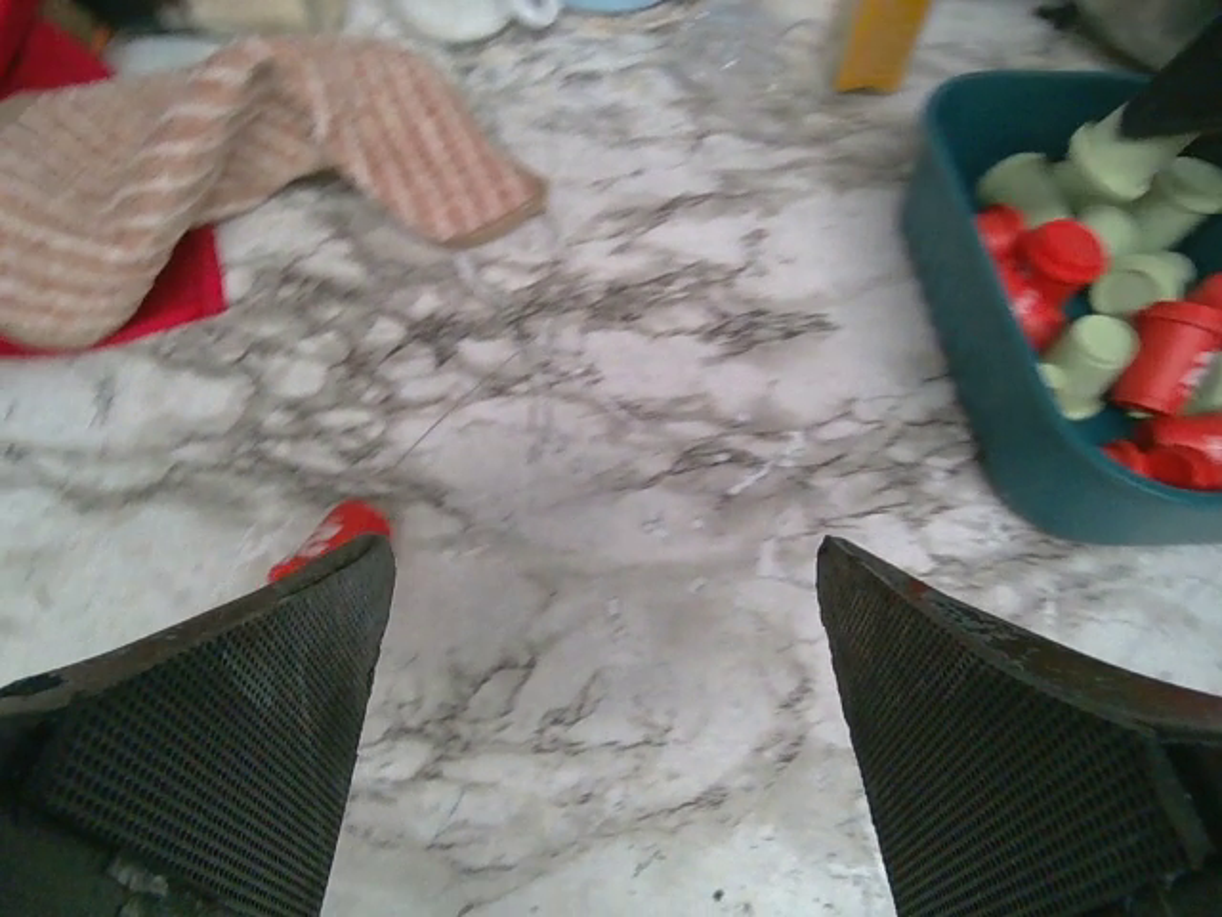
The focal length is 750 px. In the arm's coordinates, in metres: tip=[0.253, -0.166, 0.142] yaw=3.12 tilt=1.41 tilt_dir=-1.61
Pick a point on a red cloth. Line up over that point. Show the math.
Red cloth: at (41, 58)
Going straight down, the gripper lands at: (568, 707)
Error right in the image: about -0.264 m
Error up in the image: about 0.294 m
Image right, in the arm's axes = (cos(yaw), sin(yaw)) = (cos(3.12), sin(3.12)) = (-1.000, 0.022)
Image up, in the arm's axes = (-sin(yaw), cos(yaw)) = (-0.022, -1.000)
Move = error right * image right + error up * image up = -0.264 * (-1.000, 0.022) + 0.294 * (-0.022, -1.000) = (0.258, -0.300) m
New position = tip + move = (0.253, -0.166) + (0.258, -0.300) = (0.511, -0.466) m
Length of the move = sqrt(0.258^2 + (-0.300)^2) = 0.396 m
Lined up to begin with (within 0.02 m)? 0.396 >= 0.02, so no
